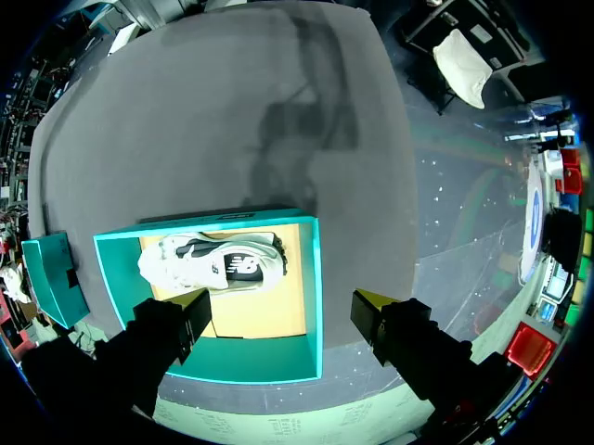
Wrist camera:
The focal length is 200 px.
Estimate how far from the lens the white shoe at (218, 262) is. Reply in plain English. 0.277 m from the camera.
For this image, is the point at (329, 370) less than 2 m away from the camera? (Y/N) Y
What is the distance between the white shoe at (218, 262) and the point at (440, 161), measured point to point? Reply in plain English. Estimated: 1.631 m.
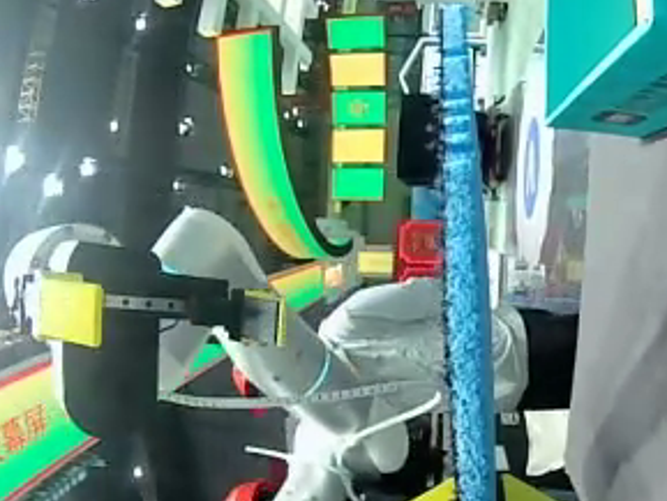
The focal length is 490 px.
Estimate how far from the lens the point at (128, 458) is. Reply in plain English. 5.550 m from the camera.
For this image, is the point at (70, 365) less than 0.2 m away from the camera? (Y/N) N
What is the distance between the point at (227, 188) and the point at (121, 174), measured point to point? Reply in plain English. Estimated: 2.177 m.
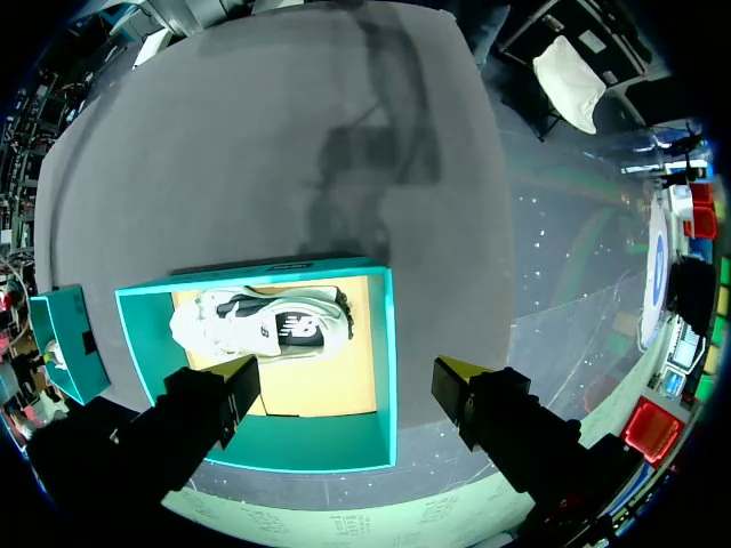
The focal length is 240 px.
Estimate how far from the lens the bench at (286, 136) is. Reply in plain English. 0.333 m from the camera.
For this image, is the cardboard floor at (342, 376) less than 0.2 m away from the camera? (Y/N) N
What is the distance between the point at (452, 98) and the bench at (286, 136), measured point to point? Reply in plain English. Estimated: 0.315 m.
